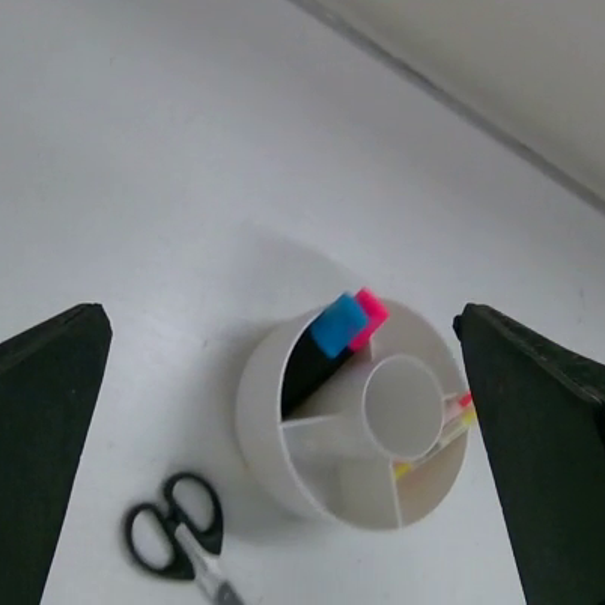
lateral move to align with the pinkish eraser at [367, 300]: Right 45 millimeters.
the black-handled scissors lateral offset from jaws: Left 66 millimeters.
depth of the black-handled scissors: 384 millimeters.
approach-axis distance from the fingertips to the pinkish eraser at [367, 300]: 131 millimeters.
